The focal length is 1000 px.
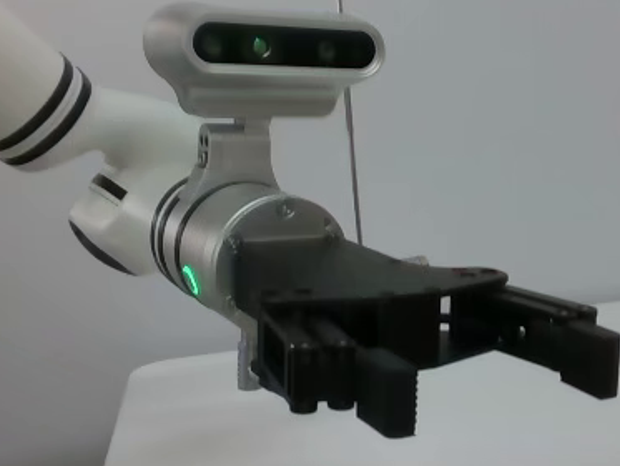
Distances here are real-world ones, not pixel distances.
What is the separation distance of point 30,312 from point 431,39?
1.237ft

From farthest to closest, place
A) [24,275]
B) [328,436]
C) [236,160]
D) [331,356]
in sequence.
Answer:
[24,275]
[328,436]
[236,160]
[331,356]

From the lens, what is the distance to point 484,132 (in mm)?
819

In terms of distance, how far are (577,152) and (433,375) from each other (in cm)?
25.2

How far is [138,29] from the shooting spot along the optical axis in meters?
0.782

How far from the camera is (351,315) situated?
1.098ft

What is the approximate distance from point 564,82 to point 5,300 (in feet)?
1.555

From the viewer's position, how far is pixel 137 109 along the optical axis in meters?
0.525

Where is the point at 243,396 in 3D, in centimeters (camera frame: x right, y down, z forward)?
(-4.5, 11.1, 69.7)

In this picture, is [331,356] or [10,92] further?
[10,92]

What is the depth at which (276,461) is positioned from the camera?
0.576m

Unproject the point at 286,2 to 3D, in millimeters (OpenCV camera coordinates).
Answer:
(-18, -180, 787)

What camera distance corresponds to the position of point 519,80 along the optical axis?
0.814m

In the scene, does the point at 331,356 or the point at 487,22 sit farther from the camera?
the point at 487,22

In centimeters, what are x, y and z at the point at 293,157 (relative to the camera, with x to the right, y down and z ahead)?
(-1.3, -6.1, 81.0)

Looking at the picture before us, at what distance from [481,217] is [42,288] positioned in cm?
35.1

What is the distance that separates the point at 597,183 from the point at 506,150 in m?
0.086

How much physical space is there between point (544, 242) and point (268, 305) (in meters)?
0.549

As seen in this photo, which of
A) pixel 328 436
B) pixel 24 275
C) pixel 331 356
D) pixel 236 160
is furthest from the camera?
pixel 24 275

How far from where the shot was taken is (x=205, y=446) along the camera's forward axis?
61.1 cm

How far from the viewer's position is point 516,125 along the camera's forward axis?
0.820 metres

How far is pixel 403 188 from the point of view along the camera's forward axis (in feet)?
2.695

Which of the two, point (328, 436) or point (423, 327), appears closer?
point (423, 327)
